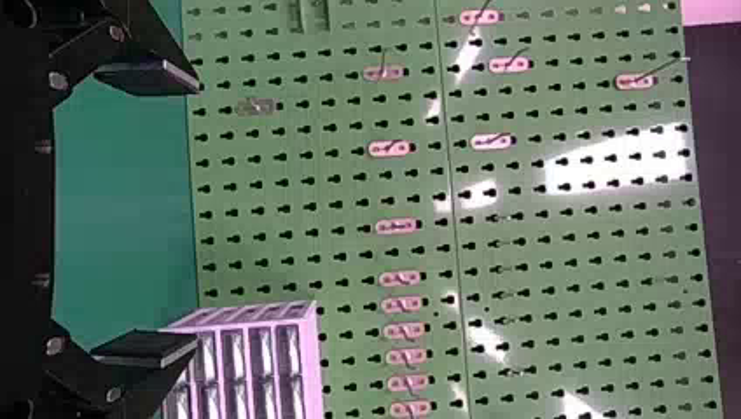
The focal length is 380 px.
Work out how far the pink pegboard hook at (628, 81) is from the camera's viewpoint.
74.7 cm
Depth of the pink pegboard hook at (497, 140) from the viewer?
73.7 cm
